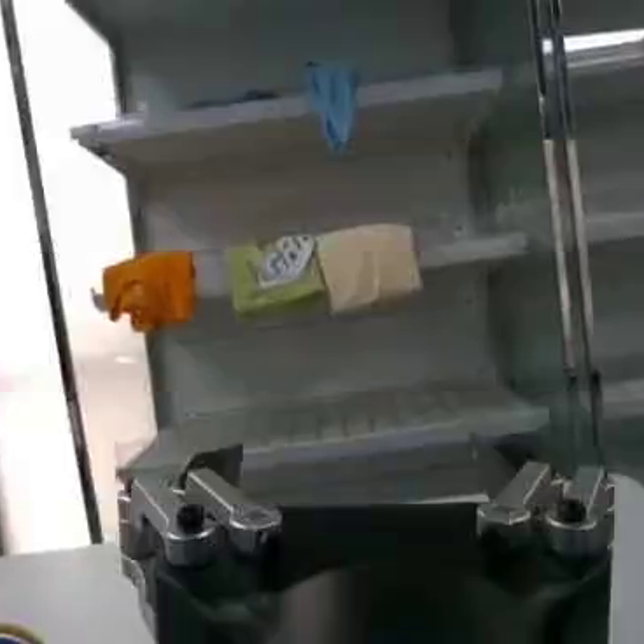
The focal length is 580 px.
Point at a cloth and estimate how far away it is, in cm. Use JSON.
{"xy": [366, 254], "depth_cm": 117.0}
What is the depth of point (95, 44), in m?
1.59
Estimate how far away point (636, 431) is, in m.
1.50
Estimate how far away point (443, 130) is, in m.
1.45
